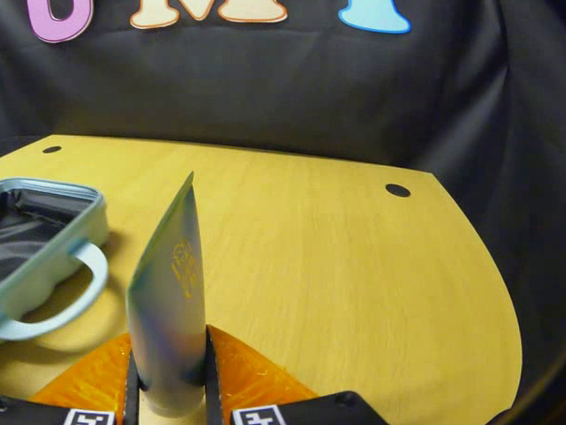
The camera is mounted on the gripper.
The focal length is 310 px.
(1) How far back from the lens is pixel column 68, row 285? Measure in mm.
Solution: ~265 millimetres
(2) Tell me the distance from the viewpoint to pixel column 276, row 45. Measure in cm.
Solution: ~56.9 centimetres
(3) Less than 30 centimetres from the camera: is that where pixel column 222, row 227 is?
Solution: No
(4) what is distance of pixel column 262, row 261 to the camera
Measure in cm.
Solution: ~37.0 centimetres
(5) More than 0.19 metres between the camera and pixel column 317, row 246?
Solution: Yes
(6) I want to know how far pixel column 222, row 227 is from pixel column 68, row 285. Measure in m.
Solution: ~0.226 metres
